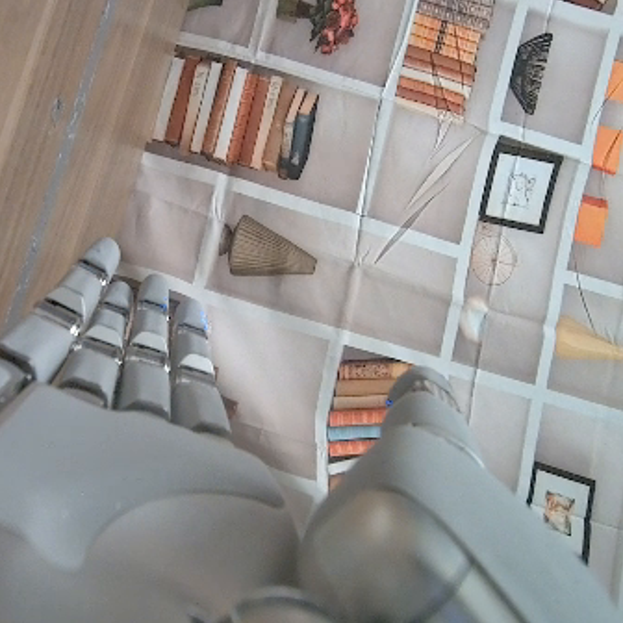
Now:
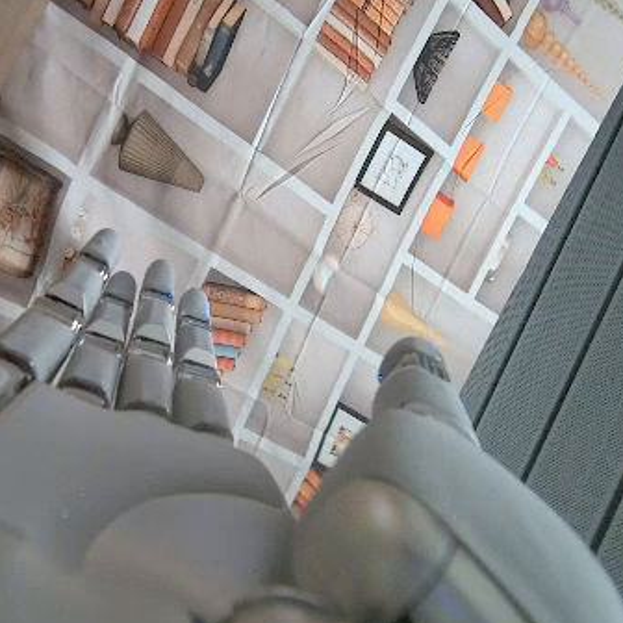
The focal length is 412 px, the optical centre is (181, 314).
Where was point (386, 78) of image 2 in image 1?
[482, 104]
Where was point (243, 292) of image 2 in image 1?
[385, 362]
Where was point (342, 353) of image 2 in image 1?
[521, 403]
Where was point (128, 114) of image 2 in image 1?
[230, 222]
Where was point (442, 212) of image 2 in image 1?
[595, 215]
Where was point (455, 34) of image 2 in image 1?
[546, 36]
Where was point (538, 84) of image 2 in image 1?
out of view
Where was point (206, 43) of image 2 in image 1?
[288, 136]
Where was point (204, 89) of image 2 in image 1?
[296, 177]
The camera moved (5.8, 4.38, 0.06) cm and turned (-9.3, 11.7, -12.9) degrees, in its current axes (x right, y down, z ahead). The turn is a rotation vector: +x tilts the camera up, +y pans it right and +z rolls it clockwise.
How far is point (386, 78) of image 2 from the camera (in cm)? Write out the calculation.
Same point in image 1: (482, 104)
Lens distortion: small, but non-square pixels can throw off triangulation
Depth by eye ≈ 61.6 cm
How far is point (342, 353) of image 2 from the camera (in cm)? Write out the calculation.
Same point in image 1: (521, 403)
Lens distortion: small, but non-square pixels can throw off triangulation
Depth by eye ≈ 66.6 cm
